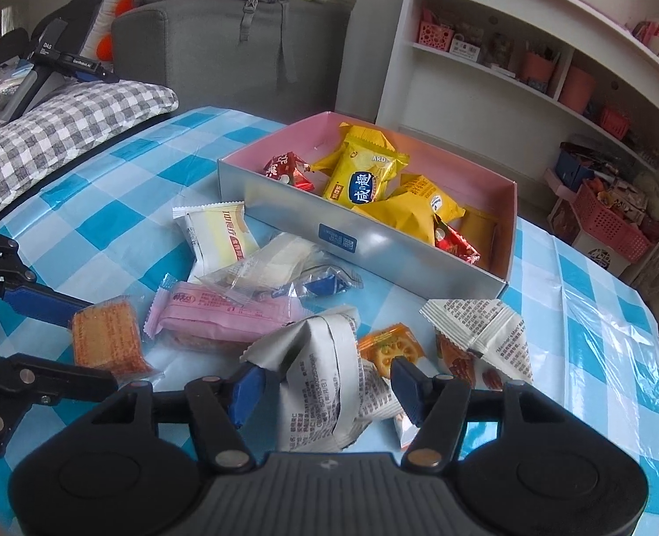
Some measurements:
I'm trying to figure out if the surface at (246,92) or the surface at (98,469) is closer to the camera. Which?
surface at (98,469)
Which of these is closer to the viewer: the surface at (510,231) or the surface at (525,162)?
surface at (510,231)
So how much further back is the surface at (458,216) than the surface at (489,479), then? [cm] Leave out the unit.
25.4
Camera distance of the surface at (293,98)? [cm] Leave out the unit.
84.1
